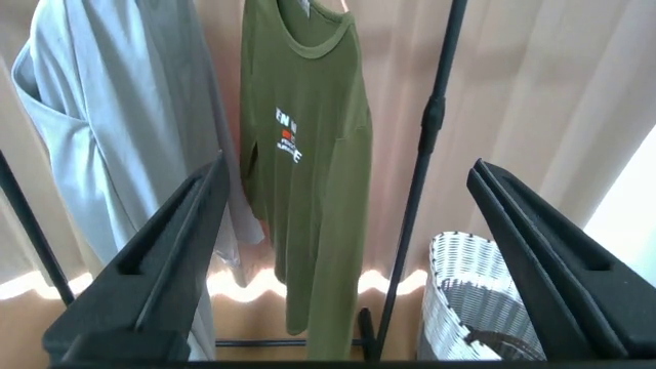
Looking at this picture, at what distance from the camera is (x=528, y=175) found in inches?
39.69
